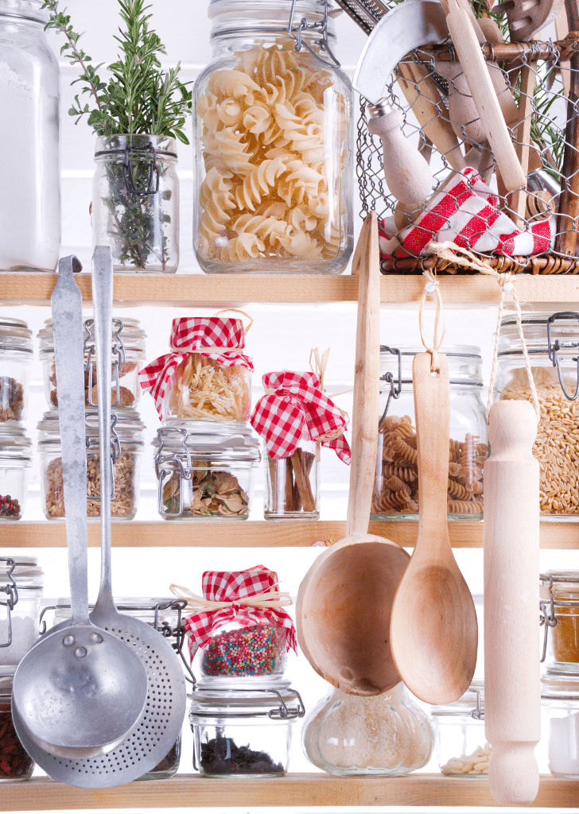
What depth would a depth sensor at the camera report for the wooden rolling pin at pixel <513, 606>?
~41.8 inches
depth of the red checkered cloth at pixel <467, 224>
~43.8 inches
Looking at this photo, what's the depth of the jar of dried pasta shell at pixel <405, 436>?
~46.1 inches
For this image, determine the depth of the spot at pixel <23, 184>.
~45.5 inches
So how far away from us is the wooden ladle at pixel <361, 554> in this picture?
~44.3 inches
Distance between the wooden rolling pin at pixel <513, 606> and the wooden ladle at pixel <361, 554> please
~5.8 inches
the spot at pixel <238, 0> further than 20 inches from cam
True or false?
True
